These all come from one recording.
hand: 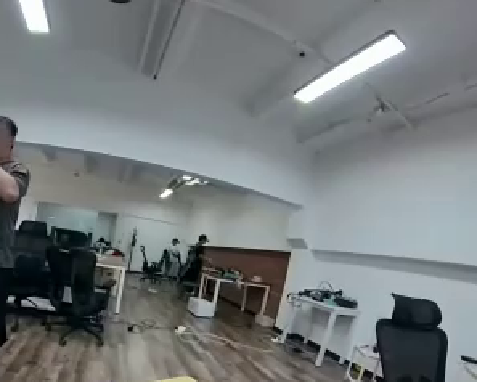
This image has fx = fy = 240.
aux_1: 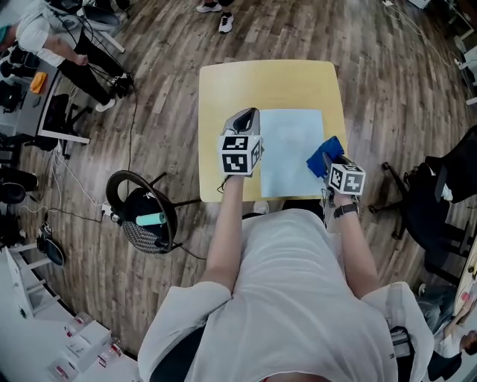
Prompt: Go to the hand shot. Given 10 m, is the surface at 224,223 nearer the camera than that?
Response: Yes.

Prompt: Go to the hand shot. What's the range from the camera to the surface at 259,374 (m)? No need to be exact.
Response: Roughly 2.1 m.

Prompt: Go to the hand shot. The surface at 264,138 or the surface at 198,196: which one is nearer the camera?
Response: The surface at 264,138.

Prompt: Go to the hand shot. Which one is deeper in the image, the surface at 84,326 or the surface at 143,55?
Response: The surface at 143,55.

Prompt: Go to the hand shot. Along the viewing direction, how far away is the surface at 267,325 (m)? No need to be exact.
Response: Roughly 4.2 m.

